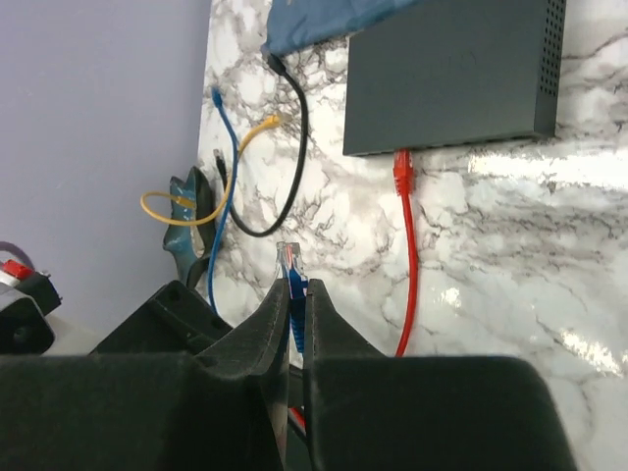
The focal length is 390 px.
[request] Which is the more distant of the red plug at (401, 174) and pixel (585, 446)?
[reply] red plug at (401, 174)
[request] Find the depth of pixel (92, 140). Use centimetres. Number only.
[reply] 62.6
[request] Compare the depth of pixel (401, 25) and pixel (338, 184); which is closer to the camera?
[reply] pixel (401, 25)
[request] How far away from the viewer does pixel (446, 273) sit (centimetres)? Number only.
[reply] 27.3
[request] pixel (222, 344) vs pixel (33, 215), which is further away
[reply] pixel (33, 215)
